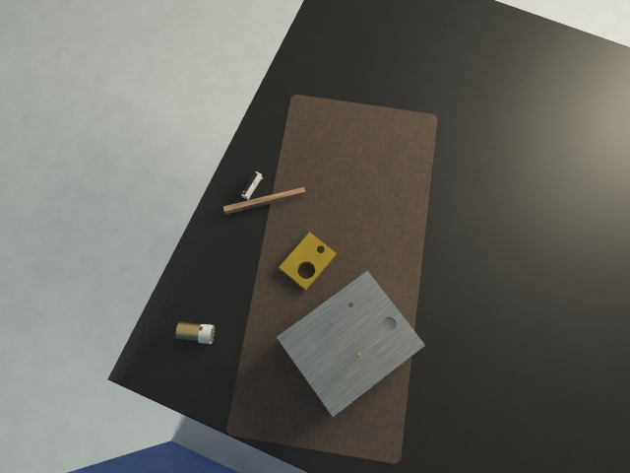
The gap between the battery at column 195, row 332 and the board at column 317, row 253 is 15.5 cm.
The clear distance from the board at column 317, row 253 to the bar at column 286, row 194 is 7.8 cm.
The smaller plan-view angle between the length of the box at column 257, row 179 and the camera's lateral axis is 61 degrees.
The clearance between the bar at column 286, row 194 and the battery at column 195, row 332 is 21.2 cm.
